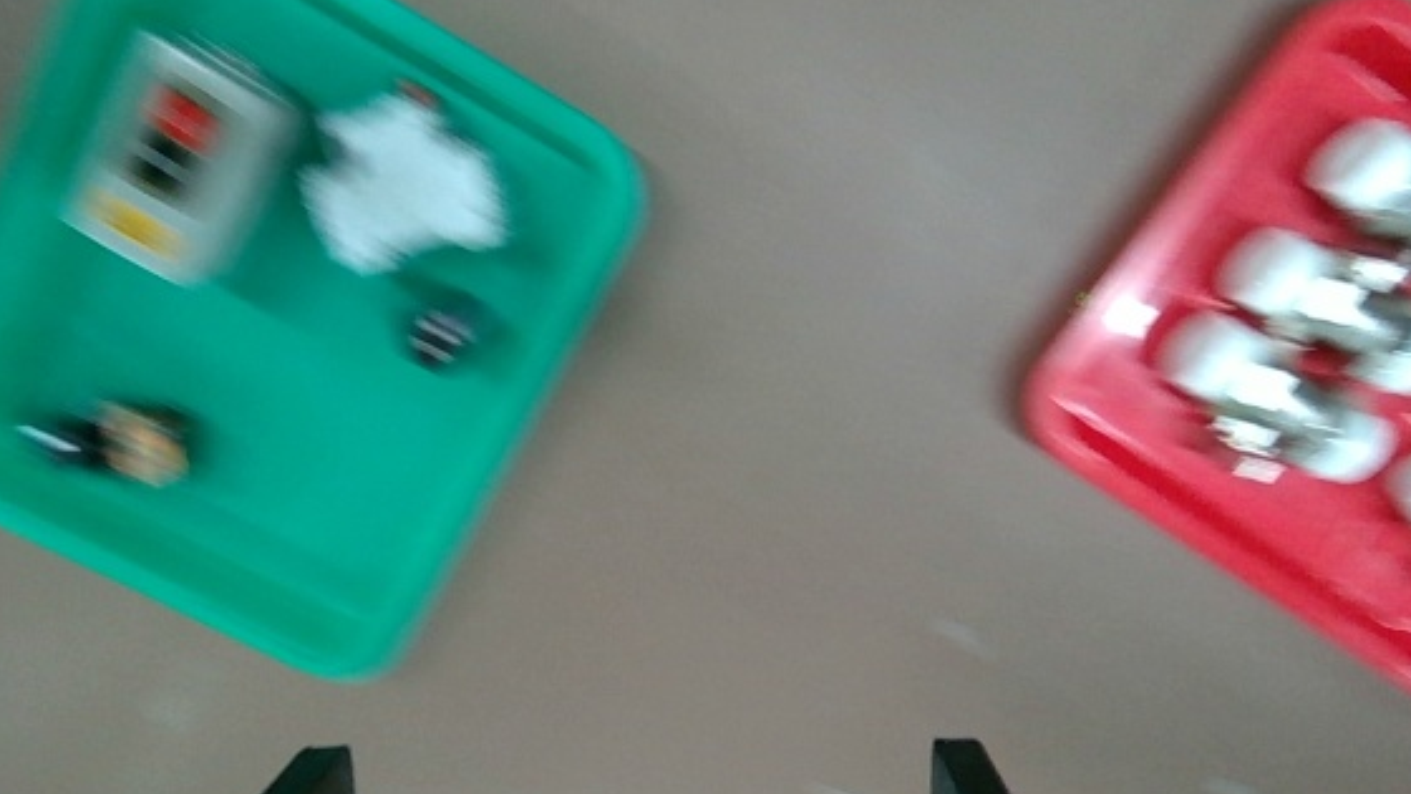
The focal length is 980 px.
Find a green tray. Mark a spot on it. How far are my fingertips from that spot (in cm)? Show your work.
Where the fingertips would meet: at (649, 760), depth ≈ 16.4 cm
Green tray: at (346, 467), depth ≈ 52.7 cm
Forward = object depth − fingertip depth = 52.7 − 16.4 = 36.3 cm
Right of the fingertips ≈ -18.7 cm
Down from the fingertips ≈ -2.1 cm
Distance = √(forward² + right² + down²) = √(36.3² + (-18.7)² + (-2.1)²) = 40.9 cm
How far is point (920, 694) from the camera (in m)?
0.57
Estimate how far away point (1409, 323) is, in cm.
48.0
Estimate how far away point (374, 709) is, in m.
0.57
